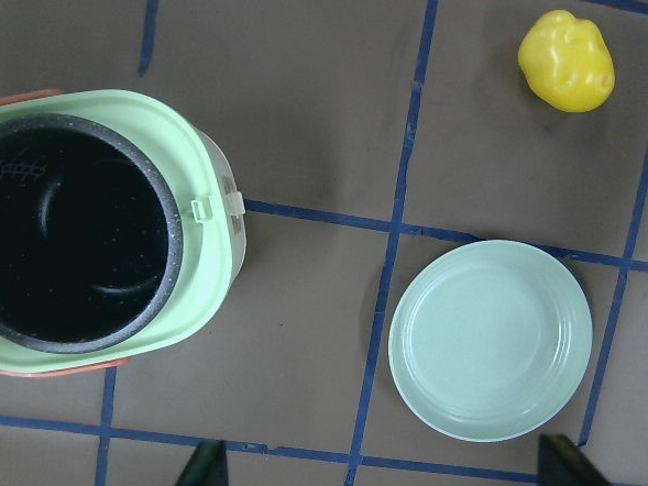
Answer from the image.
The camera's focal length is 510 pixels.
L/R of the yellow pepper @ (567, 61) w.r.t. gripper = Right.
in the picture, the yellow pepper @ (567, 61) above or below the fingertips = Above.
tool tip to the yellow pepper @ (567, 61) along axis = 29.8 centimeters.
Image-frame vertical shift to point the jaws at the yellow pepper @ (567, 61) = Up.
